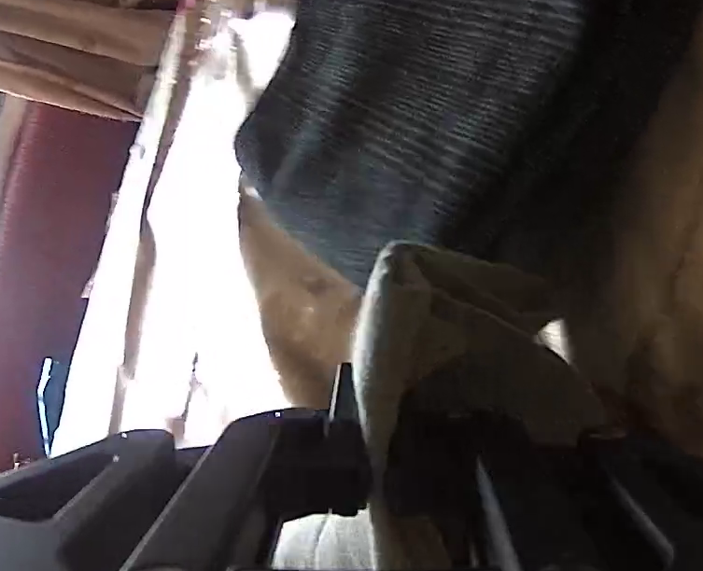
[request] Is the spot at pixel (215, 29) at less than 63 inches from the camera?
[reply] yes
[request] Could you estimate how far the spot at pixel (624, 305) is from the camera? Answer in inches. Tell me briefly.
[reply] The camera is 7.6 inches from the spot at pixel (624, 305).
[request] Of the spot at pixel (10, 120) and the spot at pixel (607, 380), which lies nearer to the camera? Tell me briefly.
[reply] The closer one is the spot at pixel (607, 380).
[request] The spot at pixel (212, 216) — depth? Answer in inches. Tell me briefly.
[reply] It's roughly 22.7 inches from the lens.
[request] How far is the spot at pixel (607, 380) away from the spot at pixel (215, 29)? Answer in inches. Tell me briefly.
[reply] 27.4 inches
